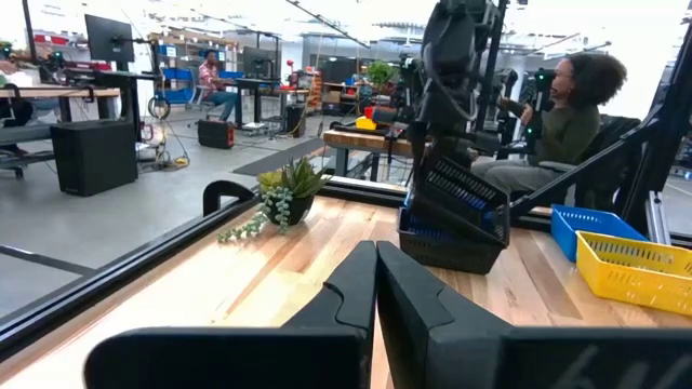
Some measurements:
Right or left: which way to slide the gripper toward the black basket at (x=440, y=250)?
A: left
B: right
B
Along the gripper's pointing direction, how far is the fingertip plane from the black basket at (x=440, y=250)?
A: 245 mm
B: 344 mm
B
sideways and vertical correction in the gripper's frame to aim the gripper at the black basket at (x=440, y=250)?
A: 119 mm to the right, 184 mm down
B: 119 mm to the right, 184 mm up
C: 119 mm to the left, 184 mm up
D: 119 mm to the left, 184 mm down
A
